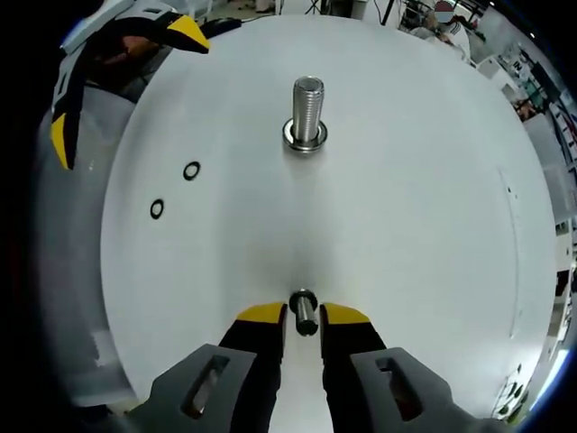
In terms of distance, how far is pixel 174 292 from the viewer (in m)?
0.127

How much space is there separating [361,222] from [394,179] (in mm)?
53

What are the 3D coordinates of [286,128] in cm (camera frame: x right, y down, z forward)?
(-0.8, -7.4, 14.2)

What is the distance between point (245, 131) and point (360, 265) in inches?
5.95

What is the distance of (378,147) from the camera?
15.7 centimetres

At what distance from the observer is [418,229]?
0.462ft

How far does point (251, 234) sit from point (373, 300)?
0.106 m

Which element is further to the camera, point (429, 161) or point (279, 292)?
point (429, 161)

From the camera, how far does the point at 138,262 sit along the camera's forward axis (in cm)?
13.1

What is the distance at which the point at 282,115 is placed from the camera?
0.163 metres

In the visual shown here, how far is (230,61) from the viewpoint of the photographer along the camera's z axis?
18.9 centimetres

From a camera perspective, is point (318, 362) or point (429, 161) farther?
point (429, 161)

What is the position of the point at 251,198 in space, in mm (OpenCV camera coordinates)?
(-34, -17, 145)

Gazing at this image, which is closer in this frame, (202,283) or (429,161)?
(202,283)

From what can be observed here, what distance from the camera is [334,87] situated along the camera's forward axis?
0.570 ft

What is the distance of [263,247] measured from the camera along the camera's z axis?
0.449ft

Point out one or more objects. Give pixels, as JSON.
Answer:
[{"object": "small bolt", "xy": [303, 309]}]

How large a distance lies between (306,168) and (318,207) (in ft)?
0.111
